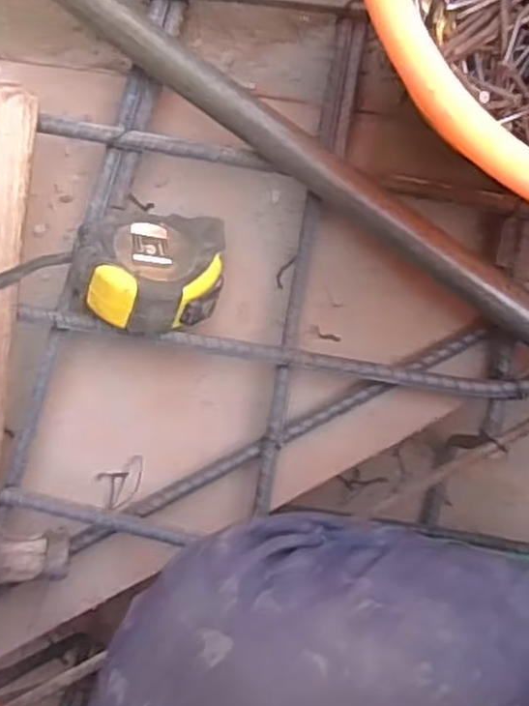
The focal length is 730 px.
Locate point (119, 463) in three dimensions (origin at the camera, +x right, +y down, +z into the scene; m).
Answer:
(-0.100, 0.076, 0.501)

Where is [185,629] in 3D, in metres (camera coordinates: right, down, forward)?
(-0.029, 0.100, 0.265)

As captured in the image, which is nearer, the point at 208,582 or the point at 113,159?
the point at 208,582

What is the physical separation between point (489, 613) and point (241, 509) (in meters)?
0.216

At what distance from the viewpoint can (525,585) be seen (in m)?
0.339

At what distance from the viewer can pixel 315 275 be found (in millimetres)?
503

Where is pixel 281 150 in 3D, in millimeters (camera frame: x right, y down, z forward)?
(10, -123, 439)

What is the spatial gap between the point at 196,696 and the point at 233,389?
10.63 inches

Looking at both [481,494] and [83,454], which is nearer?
[83,454]

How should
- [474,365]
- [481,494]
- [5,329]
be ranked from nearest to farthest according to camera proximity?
[5,329], [474,365], [481,494]

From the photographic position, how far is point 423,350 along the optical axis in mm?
480

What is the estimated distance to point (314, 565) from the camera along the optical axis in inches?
11.83

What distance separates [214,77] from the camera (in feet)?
1.404

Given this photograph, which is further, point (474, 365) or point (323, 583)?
point (474, 365)

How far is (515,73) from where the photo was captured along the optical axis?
0.419 meters

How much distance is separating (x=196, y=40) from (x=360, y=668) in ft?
1.401

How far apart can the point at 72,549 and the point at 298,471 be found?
6.07 inches

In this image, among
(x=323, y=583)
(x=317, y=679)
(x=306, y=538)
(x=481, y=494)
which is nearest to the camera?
(x=317, y=679)

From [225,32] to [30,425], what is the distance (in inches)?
12.16

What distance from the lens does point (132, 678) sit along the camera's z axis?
0.268 metres

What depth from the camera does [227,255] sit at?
0.497 metres

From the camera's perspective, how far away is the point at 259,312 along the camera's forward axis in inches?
19.86
